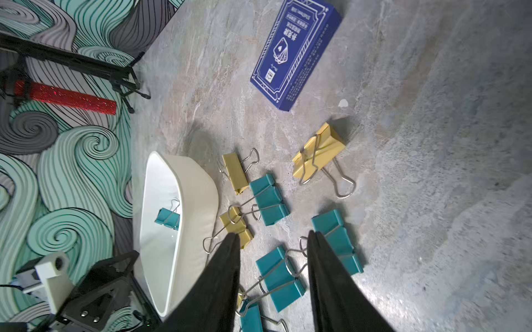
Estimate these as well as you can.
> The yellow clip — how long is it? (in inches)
2.3 inches.
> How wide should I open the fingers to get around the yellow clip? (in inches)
1.1 inches.
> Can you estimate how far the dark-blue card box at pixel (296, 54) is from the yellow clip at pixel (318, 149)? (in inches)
3.5 inches.
